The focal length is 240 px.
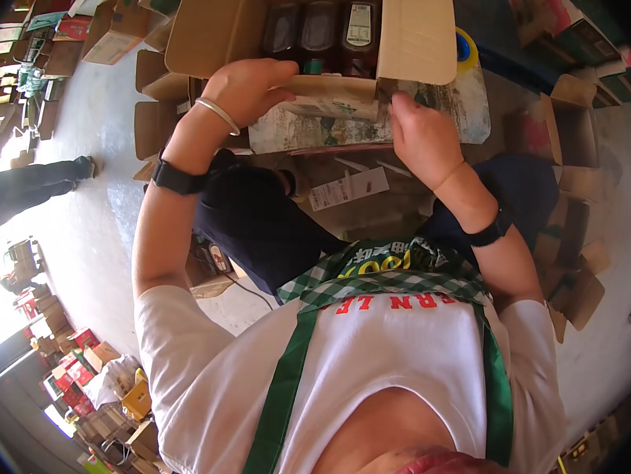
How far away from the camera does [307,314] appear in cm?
24.5

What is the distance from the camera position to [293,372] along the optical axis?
0.18 meters

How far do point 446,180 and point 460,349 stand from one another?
6.61 inches

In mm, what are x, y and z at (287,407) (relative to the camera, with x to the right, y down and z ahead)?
(-21, 135, 157)

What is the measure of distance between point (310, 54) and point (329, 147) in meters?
0.27

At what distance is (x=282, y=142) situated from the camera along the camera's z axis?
0.55 m

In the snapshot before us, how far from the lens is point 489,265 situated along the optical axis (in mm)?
241

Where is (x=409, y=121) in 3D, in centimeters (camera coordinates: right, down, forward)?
(9.5, -11.4, 21.0)

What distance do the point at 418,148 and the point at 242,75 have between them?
0.626 feet

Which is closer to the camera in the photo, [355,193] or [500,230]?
[500,230]

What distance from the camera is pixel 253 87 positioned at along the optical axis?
0.20 meters

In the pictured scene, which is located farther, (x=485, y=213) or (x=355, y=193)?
(x=355, y=193)

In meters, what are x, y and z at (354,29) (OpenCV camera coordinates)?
(0.055, -0.278, 0.235)

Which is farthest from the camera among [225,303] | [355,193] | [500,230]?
[225,303]

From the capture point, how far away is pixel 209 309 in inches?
43.86

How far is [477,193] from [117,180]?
5.204 feet

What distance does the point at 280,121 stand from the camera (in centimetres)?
52.6

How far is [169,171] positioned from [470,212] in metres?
0.32

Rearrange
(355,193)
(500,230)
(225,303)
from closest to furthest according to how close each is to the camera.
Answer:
(500,230) → (355,193) → (225,303)

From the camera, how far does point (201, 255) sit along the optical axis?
0.70 metres

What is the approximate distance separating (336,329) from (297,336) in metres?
0.04

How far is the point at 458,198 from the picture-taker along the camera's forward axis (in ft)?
0.74

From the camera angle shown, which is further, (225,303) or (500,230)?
(225,303)
